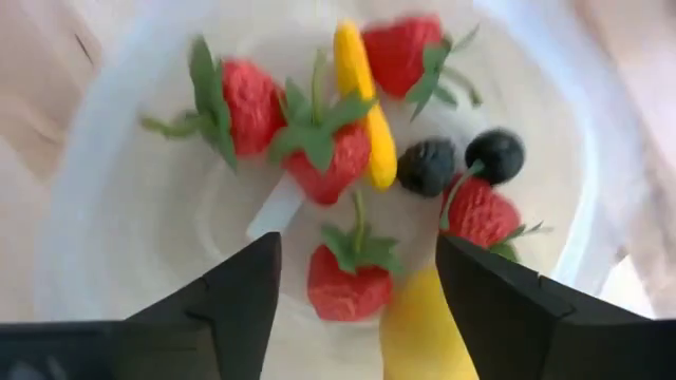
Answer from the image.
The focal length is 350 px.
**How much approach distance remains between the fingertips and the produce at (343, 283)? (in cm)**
1 centimeter

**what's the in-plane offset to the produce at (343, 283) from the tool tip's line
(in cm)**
left: 1 centimeter and down: 2 centimeters

